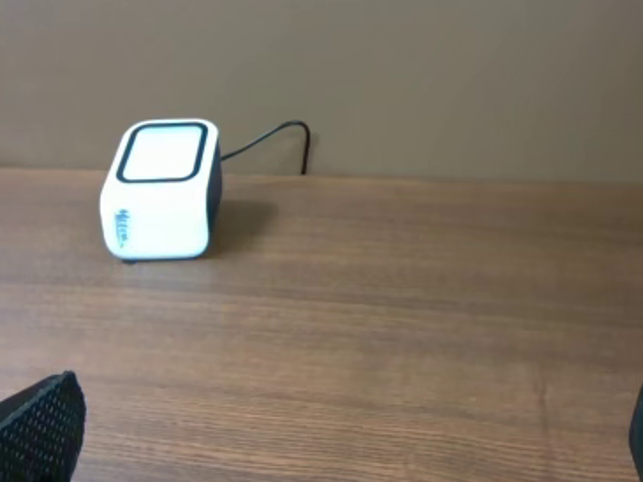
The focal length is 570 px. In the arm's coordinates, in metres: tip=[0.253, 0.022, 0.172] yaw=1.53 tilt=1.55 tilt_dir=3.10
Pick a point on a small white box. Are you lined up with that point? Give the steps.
Small white box: pixel (161, 194)
Going straight down, the gripper lands: below the image
Gap right in the image ~ -0.166 m
Gap up in the image ~ 0.354 m
Image right, in the arm's axes = (cos(yaw), sin(yaw)) = (cos(1.53), sin(1.53)) = (0.041, 0.999)
Image up, in the arm's axes = (-sin(yaw), cos(yaw)) = (-0.999, 0.041)
Move = gap right * image right + gap up * image up = -0.166 * (0.041, 0.999) + 0.354 * (-0.999, 0.041) = (-0.360, -0.151) m
New position = tip + move = (0.253, 0.022) + (-0.360, -0.151) = (-0.107, -0.129) m
Length of the move = sqrt((-0.360)**2 + (-0.151)**2) = 0.390 m
Lined up (within 0.02 m)? 0.390 >= 0.02, so no
